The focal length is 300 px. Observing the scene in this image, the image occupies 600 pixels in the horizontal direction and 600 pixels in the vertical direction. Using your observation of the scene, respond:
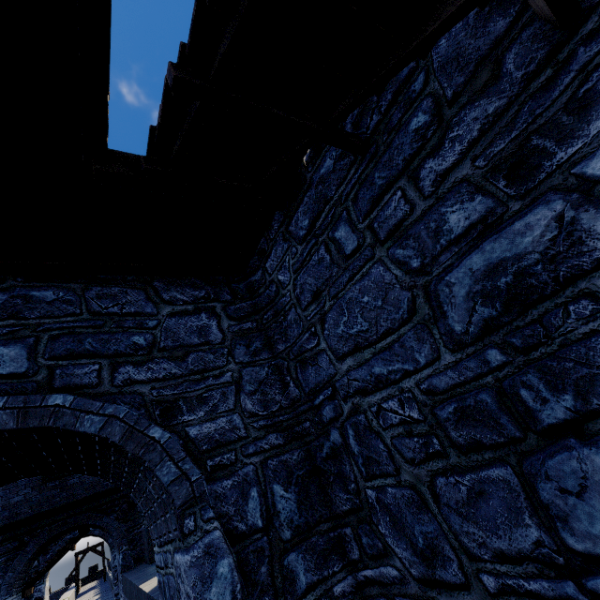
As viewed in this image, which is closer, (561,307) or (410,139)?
(561,307)

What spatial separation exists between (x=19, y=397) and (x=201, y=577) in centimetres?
221

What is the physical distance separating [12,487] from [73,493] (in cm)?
182

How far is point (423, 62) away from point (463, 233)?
1411 millimetres

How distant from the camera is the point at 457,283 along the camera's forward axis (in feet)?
7.24

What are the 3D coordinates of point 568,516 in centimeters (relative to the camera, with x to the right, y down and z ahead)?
(156, 126, 174)

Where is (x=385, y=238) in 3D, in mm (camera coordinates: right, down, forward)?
(773, -553, 2703)

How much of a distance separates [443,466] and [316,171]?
314 centimetres

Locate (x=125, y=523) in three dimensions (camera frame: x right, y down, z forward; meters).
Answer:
(-6.56, 8.39, 11.26)

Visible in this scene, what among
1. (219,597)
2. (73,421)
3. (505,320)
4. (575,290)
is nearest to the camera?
(575,290)

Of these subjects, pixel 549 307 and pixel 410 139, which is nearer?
pixel 549 307

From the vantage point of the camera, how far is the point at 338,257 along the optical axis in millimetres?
3207

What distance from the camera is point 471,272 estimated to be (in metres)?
2.12

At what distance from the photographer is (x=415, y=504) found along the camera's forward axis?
257 centimetres

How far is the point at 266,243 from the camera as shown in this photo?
175 inches

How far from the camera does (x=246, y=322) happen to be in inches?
173

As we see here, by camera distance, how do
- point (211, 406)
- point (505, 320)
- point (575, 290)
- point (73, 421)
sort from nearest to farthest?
point (575, 290)
point (505, 320)
point (73, 421)
point (211, 406)

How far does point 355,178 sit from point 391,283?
1.12 meters

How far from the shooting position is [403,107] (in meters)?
2.50

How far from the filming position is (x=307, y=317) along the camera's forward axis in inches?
146

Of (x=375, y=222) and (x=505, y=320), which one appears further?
(x=375, y=222)

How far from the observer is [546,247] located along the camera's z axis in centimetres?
177

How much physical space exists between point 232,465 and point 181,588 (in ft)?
3.44
